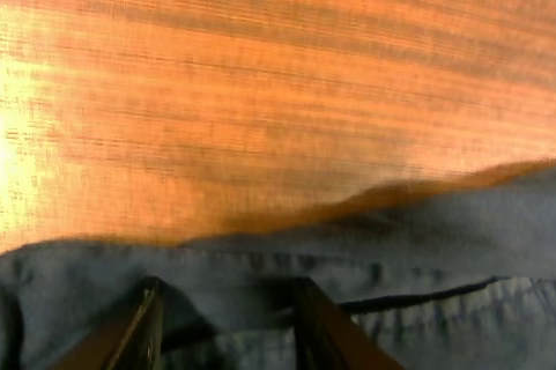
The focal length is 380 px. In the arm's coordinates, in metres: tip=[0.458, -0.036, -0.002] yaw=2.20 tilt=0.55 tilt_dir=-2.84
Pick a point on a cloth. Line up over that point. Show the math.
Cloth: pixel (459, 272)
Going straight down, the gripper lands at: (219, 284)
Gap right in the image ~ 0.082 m
Gap up in the image ~ -0.001 m
Image right, in the arm's axes = (cos(yaw), sin(yaw)) = (cos(2.20), sin(2.20)) = (-0.589, 0.808)
Image up, in the arm's axes = (-sin(yaw), cos(yaw)) = (-0.808, -0.589)
Move = gap right * image right + gap up * image up = 0.082 * (-0.589, 0.808) + (-0.001) * (-0.808, -0.589) = (-0.047, 0.067) m
Goal = tip + move = (0.458, -0.036) + (-0.047, 0.067) = (0.411, 0.031) m
Length of the move = sqrt((-0.047)**2 + 0.067**2) = 0.082 m
Lined up already (within 0.02 m)? 0.082 >= 0.02, so no
